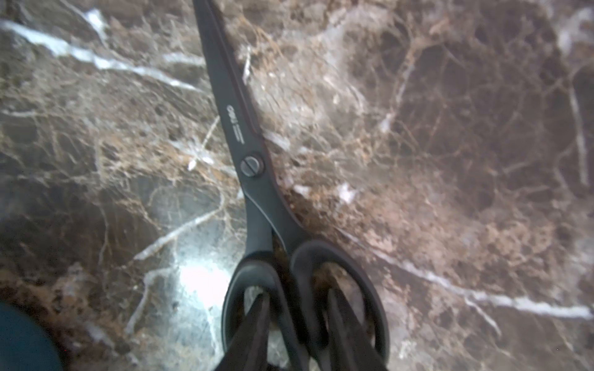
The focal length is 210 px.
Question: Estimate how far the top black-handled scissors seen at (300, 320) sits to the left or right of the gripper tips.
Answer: right by 0.2 cm

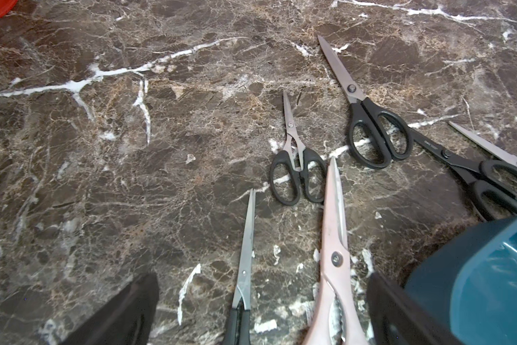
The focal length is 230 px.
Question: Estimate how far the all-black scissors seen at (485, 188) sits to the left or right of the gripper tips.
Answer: right by 22.9 cm

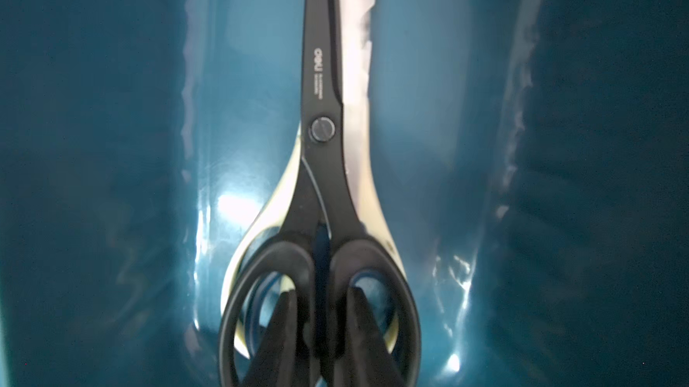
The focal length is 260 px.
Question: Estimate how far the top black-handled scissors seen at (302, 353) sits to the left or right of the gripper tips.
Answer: left by 0.4 cm

